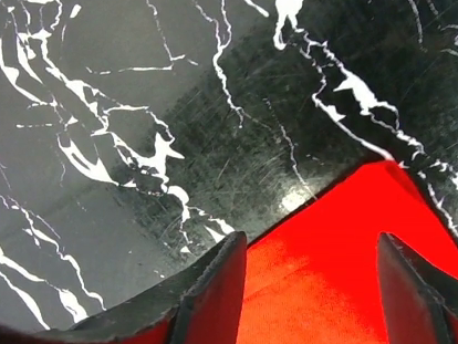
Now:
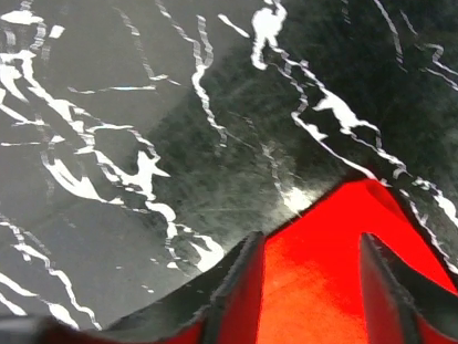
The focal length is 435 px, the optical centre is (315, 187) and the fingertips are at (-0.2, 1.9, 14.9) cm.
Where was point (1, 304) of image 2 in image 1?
[10, 290]
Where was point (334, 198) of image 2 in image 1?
[351, 180]
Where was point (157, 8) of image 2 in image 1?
out of view
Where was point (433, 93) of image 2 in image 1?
[453, 74]
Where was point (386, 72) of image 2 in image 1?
[407, 52]
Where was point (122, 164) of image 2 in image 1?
[137, 146]
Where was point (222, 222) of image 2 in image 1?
[237, 205]
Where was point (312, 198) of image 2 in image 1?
[329, 180]
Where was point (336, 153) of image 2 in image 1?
[355, 134]
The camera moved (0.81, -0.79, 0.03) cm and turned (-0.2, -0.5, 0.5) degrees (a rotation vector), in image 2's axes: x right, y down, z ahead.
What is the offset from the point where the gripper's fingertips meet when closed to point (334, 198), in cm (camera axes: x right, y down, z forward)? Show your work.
Same point in image 1: (351, 180)
Lens distortion: small
Corrected for the turn = (351, 180) rotated by (0.2, 0.5, -0.5) degrees = (355, 178)
Parallax in x = 355 - 334 = 21 px
Pixels from centre = 355 - 315 = 40 px
Depth = (focal length * move right - pixels from centre * move ahead) / parallax = (435 * 0.81 - 40 * 0.03) / 21 = (352.35 - 1.2) / 21 = 351.15 / 21 = 16.7 cm
Right of the camera = (x - centre x) * depth / focal length = (334 - 315) * 16.7 / 435 = 0.7 cm
Down from the camera = (y - centre y) * depth / focal length = (198 - 187) * 16.7 / 435 = 0.4 cm
Offset = (right, down, depth) - fingertips = (0.7, 0.4, 16.7) - (-0.2, 1.9, 14.9) = (0.9, -1.5, 1.8) cm
Between the fingers? no
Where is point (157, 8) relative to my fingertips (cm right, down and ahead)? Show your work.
Same point in image 1: out of view, so can't triangulate
Depth ≈ 15.7 cm
Right of the camera = (x - centre x) * depth / focal length = (157 - 315) * 15.7 / 435 = -5.7 cm
Down from the camera = (y - centre y) * depth / focal length = (8 - 187) * 15.7 / 435 = -6.5 cm
Offset = (right, down, depth) - fingertips = (-5.7, -6.5, 15.7) - (-0.2, 1.9, 14.9) = (-5.5, -8.4, 0.8) cm
Between the fingers? no
